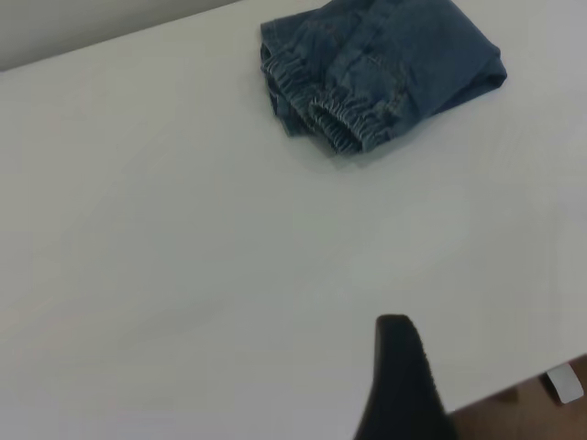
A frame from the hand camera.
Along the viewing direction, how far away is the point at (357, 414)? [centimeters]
It's roughly 51.3 centimeters from the lens.
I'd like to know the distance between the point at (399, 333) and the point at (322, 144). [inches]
My estimate is 20.9 inches.
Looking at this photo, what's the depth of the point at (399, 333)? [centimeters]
That's 11.6 centimeters.
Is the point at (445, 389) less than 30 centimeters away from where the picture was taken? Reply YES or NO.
NO
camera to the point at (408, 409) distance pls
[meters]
It's about 0.089 meters away.
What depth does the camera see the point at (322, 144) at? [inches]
Around 25.0 inches.
